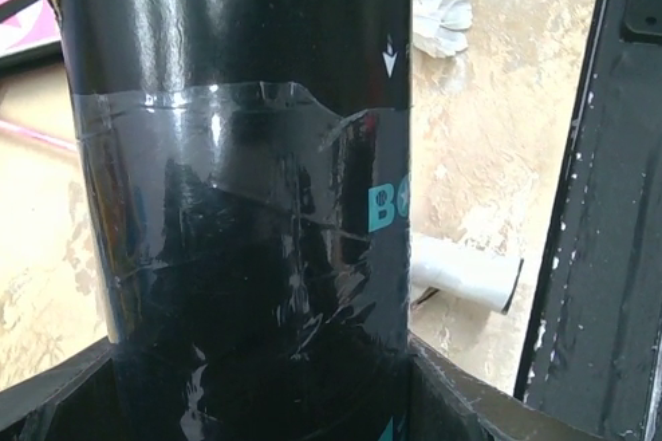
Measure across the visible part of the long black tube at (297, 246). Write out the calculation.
Actual size ≈ 5.8 cm
Edges: (97, 246), (409, 246)
Size in pixels = 409 - 97 = 312 px
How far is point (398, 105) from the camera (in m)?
0.090
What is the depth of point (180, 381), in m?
0.091
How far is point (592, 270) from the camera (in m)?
0.302
